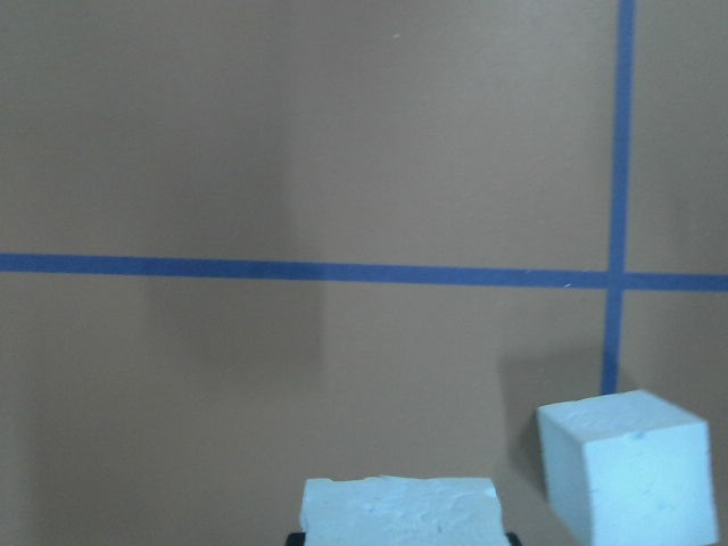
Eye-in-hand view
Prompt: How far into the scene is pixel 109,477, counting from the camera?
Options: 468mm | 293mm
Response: 293mm

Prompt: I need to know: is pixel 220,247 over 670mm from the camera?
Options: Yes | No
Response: No

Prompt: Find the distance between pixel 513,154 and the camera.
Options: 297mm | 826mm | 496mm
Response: 297mm

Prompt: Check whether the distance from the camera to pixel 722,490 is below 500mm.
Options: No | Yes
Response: Yes

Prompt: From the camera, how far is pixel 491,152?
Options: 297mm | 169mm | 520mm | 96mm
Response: 297mm

